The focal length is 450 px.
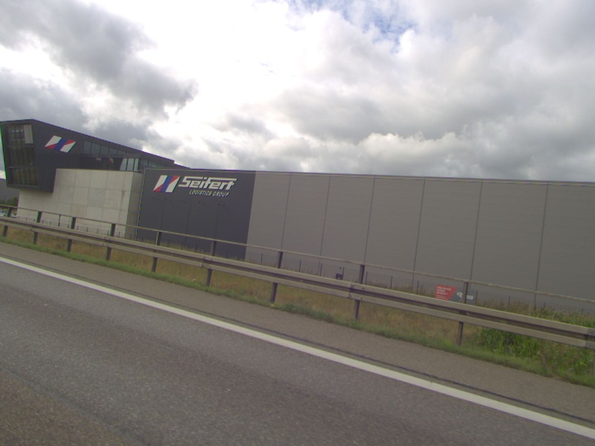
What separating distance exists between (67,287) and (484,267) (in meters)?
54.5

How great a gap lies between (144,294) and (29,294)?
6.35ft

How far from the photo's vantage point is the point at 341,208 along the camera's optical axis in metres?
66.8

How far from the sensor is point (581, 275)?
49.3m

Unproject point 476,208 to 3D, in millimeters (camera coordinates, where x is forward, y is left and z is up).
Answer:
(56269, -22640, 1814)

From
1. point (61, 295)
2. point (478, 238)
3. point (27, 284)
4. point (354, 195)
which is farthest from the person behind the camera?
point (354, 195)

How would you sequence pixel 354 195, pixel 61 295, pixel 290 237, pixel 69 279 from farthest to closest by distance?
1. pixel 290 237
2. pixel 354 195
3. pixel 69 279
4. pixel 61 295

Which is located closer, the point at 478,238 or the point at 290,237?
the point at 478,238

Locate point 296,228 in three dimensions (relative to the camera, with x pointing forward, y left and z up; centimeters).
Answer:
(7090, 7, -85)

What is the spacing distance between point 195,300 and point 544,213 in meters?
53.5

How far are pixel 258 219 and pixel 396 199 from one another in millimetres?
24207

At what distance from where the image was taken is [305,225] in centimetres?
7007

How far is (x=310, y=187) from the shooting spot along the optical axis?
7020 cm

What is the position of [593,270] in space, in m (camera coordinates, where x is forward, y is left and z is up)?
(48.69, -32.66, -5.01)

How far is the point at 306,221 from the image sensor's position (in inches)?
2763

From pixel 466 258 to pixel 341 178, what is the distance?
70.3ft

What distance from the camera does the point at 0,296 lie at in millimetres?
6511

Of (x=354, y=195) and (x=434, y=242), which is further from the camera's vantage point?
(x=354, y=195)

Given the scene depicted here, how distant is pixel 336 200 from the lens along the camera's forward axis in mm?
67378

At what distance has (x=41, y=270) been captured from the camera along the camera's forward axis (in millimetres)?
9348

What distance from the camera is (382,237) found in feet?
206

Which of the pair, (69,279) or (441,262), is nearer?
(69,279)

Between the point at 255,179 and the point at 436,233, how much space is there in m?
32.4
